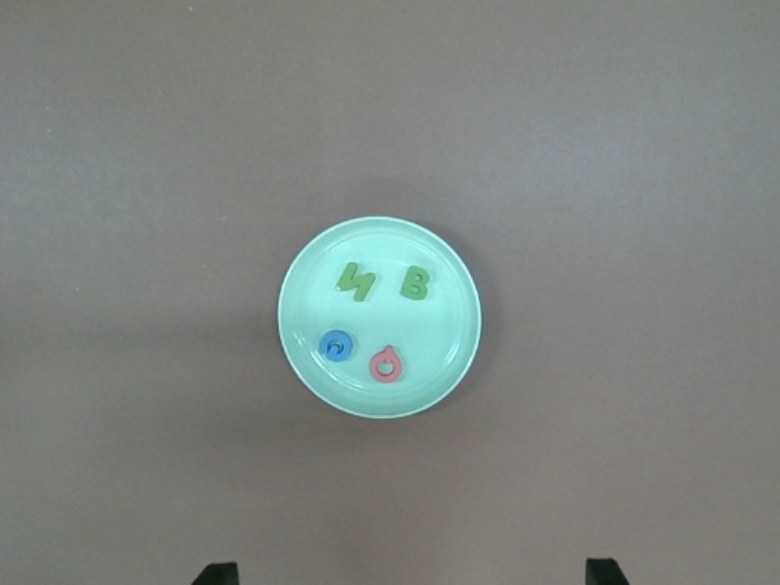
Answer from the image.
### Planning a pinch grasp on the mint green plate: how wide is it?
Approximately 0.196 m

### What distance separates the mint green plate from the camera?
Approximately 0.591 m

